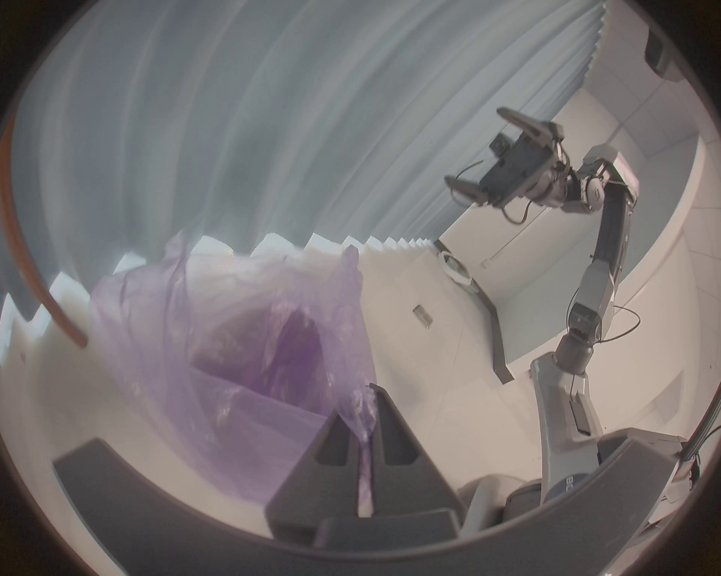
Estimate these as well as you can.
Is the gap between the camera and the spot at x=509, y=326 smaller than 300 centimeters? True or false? true
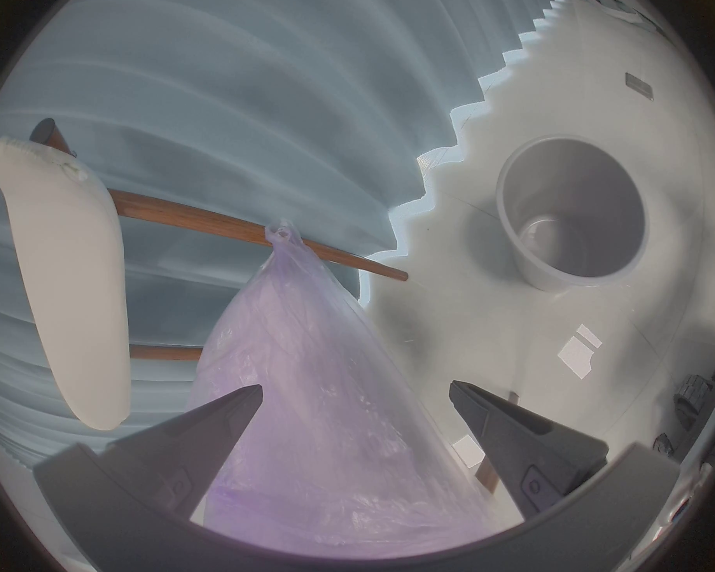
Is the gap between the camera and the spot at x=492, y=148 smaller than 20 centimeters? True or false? false
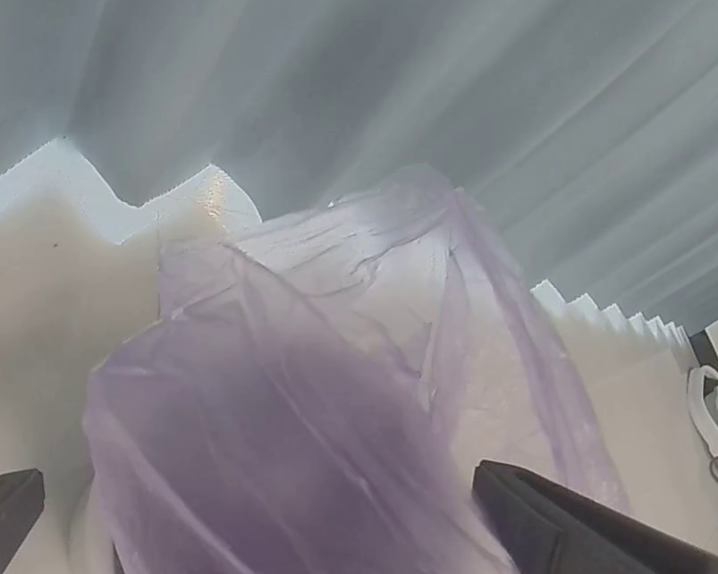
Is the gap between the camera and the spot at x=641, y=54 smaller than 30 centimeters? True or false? false
